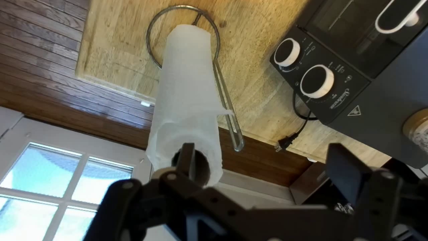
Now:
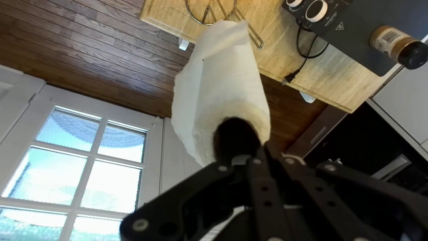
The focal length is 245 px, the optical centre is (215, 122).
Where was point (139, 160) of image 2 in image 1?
hidden
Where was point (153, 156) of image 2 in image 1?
hidden
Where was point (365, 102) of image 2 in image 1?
hidden
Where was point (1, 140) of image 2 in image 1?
out of view
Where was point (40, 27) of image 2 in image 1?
[15, 58]
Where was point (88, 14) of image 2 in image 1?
[67, 44]
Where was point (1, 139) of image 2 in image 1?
out of view
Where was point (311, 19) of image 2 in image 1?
[308, 94]
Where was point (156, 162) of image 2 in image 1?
hidden
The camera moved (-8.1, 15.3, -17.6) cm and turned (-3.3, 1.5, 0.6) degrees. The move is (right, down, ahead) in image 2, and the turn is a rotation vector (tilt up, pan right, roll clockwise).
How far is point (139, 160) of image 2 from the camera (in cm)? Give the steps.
In image 1: hidden, so can't triangulate
Depth by eye: about 162.7 cm
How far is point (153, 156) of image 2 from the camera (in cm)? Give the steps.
In image 1: hidden, so can't triangulate
Depth by eye: about 166.4 cm
